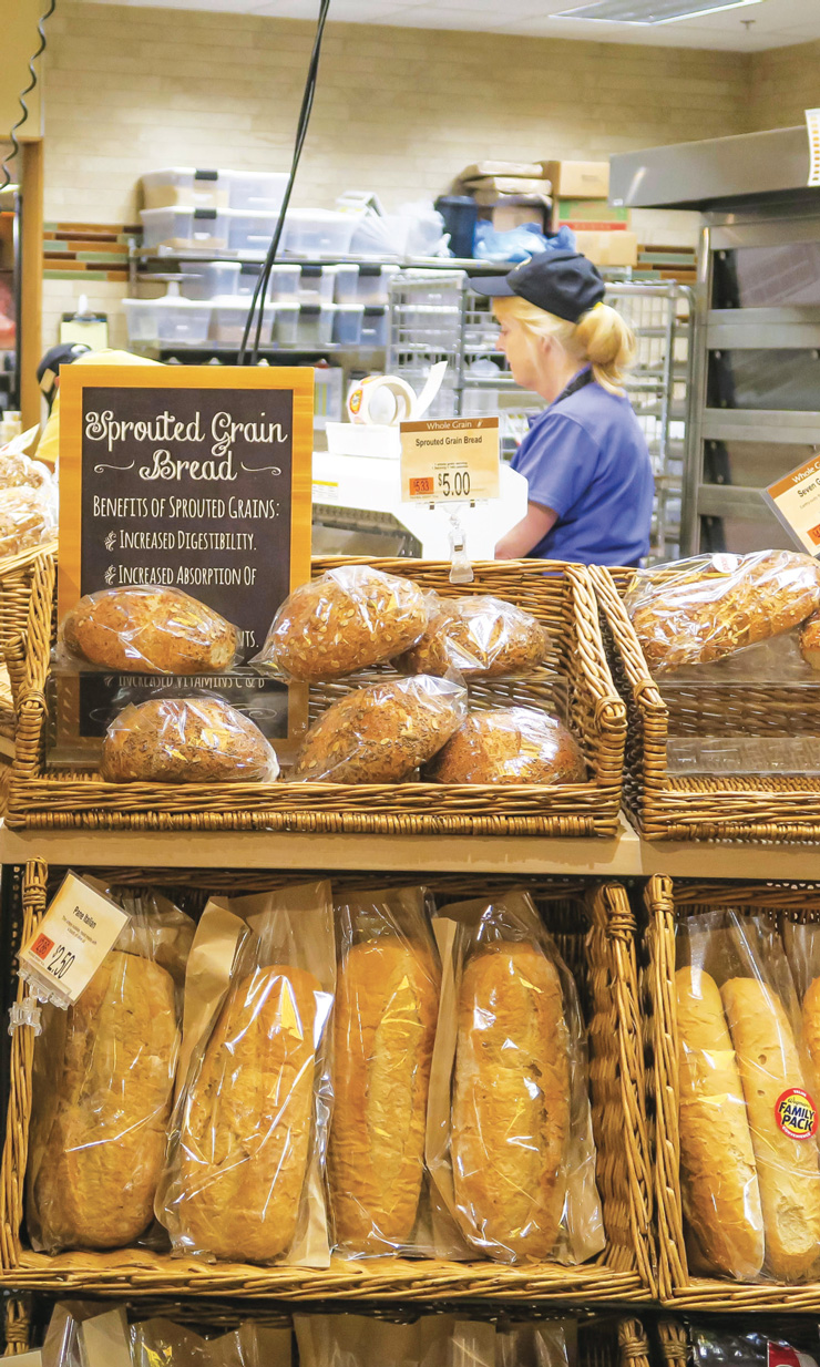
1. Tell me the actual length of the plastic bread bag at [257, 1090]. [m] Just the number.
0.36
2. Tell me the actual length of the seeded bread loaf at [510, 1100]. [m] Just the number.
0.30
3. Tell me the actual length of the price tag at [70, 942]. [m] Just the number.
0.11
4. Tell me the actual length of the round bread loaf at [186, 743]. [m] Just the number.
0.16
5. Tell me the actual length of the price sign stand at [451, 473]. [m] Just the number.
0.18
